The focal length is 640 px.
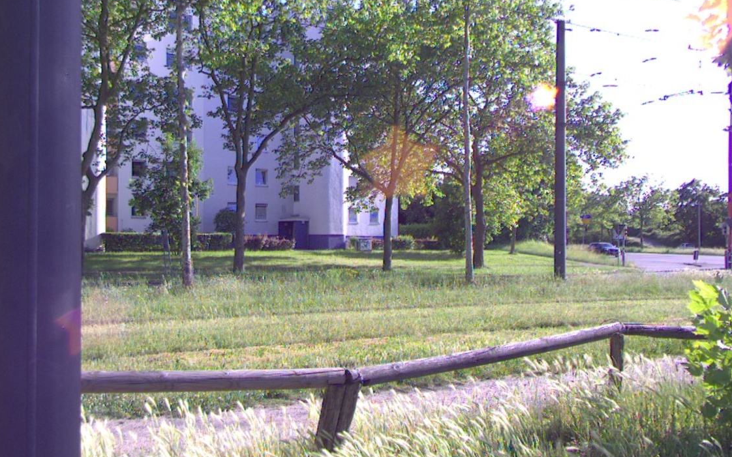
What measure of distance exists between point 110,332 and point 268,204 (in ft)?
149

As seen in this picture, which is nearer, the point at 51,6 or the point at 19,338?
the point at 51,6

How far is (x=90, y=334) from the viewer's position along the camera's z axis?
7.52 metres

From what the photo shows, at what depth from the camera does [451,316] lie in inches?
430

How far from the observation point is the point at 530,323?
34.0 feet

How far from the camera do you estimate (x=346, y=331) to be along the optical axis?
907 centimetres

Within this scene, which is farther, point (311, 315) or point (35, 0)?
point (311, 315)

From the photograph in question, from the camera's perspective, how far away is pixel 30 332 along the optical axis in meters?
7.43

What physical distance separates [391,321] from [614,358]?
328cm

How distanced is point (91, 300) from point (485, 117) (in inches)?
1037

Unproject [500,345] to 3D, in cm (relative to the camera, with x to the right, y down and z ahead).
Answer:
(161, 138, 816)

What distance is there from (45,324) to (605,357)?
24.8 ft

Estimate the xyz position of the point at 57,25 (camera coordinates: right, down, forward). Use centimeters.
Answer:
(-94, -59, 185)

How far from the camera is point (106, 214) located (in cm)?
4351

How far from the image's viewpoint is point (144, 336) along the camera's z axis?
26.3 feet

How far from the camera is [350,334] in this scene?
880 cm

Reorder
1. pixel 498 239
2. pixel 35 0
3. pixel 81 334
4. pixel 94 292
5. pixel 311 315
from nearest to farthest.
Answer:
pixel 35 0
pixel 81 334
pixel 311 315
pixel 94 292
pixel 498 239

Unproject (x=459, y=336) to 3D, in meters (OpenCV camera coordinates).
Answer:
(1.24, 1.40, 8.95)

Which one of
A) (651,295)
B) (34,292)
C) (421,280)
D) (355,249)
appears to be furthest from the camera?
(355,249)

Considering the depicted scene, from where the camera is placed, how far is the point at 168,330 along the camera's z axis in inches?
322

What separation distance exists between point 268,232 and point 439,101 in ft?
72.4

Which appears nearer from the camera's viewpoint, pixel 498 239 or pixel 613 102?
pixel 613 102

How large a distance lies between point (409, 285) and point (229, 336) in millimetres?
7324
